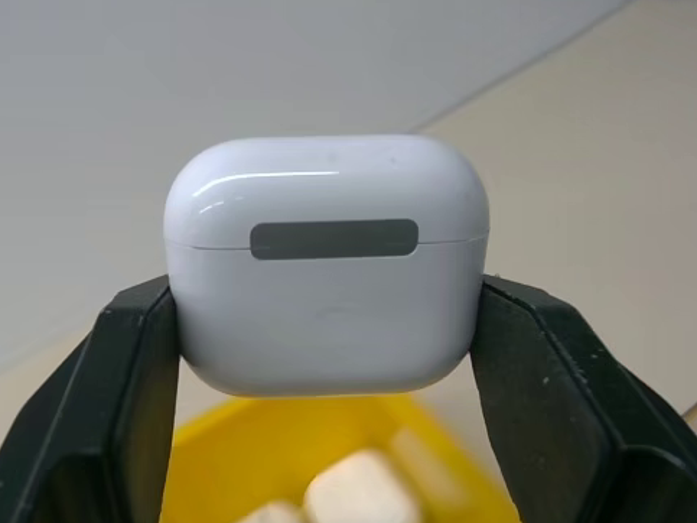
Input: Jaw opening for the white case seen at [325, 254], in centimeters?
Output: 4.9 cm
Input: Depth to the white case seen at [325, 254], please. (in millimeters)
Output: 84 mm
